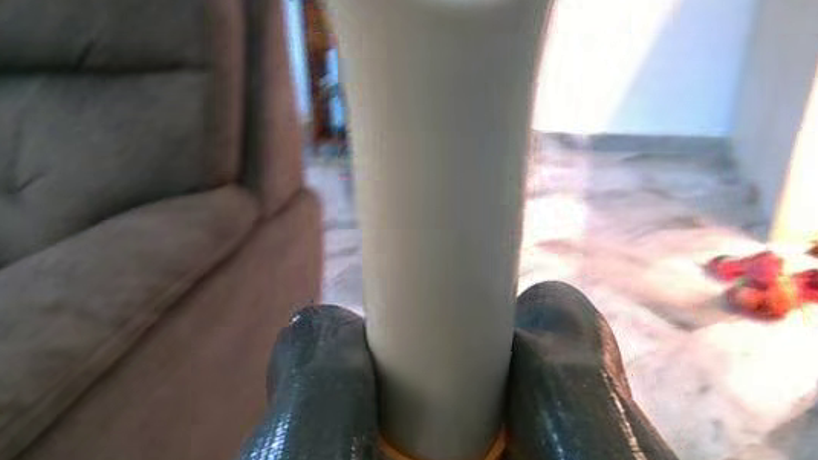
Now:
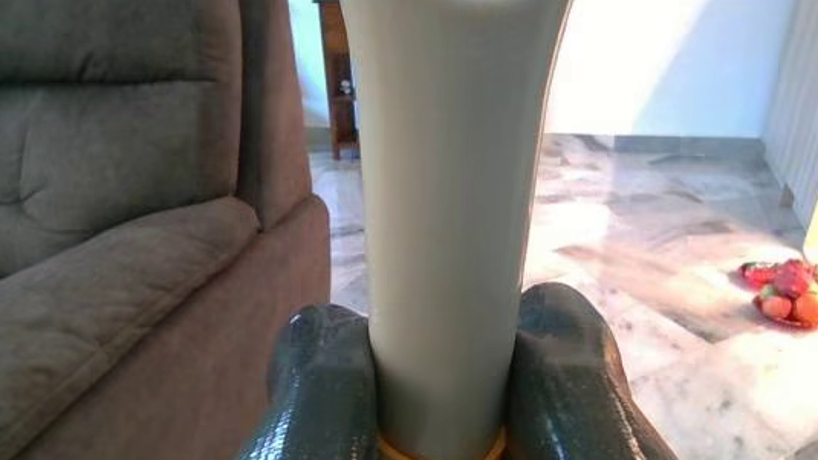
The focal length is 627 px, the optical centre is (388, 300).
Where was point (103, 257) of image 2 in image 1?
[110, 244]
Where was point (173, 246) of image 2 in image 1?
[179, 234]
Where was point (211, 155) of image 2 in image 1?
[214, 144]
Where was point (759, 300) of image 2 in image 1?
[731, 291]
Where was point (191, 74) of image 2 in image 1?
[194, 64]
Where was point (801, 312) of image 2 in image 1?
[772, 302]
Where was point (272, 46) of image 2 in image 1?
[272, 38]
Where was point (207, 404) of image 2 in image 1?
[211, 390]
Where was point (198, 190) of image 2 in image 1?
[200, 179]
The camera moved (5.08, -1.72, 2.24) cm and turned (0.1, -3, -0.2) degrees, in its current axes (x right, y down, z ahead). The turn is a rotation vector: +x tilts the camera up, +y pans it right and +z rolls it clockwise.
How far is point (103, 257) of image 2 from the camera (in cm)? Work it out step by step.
Match in image 1: (110, 244)
Lens distortion: small
Corrected for the turn = (110, 244) rotated by (-0.1, 3, 0.2) degrees = (149, 245)
Disparity in x = 149 - 103 = 46 px
Pixels from centre = 149 - 388 = -239 px
Depth = (focal length · move right - pixels from centre · move ahead) / disparity = (627 · 5.08 - (-239) · 2.24) / 46 = (3185.16 - (-535.36)) / 46 = 3720.52 / 46 = 80.9 cm
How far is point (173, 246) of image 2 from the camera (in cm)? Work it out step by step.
Match in image 1: (179, 234)
Lens distortion: small
Corrected for the turn = (179, 234) rotated by (-0.1, 3, 0.2) degrees = (215, 235)
Disparity in x = 215 - 173 = 42 px
Pixels from centre = 215 - 388 = -173 px
Depth = (focal length · move right - pixels from centre · move ahead) / disparity = (627 · 5.08 - (-173) · 2.24) / 42 = (3185.16 - (-387.52)) / 42 = 3572.68 / 42 = 85.1 cm
